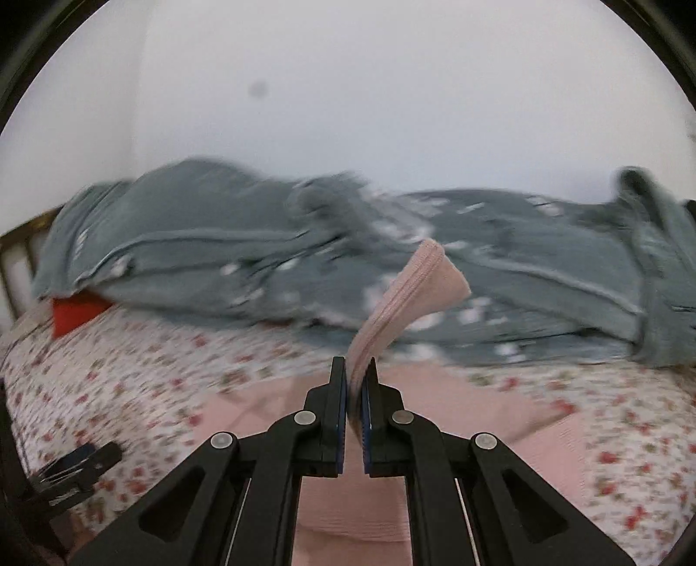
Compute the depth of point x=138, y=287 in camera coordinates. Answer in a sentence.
The distance from the camera to point x=138, y=287 is 40.1 centimetres.

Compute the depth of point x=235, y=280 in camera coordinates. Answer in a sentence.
The distance from the camera to point x=235, y=280 is 38.8 centimetres.

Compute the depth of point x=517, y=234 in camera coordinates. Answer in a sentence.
The distance from the camera to point x=517, y=234 is 35.8 centimetres.

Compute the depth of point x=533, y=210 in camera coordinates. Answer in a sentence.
The distance from the camera to point x=533, y=210 is 44.7 centimetres.

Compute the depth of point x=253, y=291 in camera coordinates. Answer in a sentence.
The distance from the camera to point x=253, y=291 is 38.5 centimetres.

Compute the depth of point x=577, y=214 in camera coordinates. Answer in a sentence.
The distance from the camera to point x=577, y=214 is 44.5 centimetres.

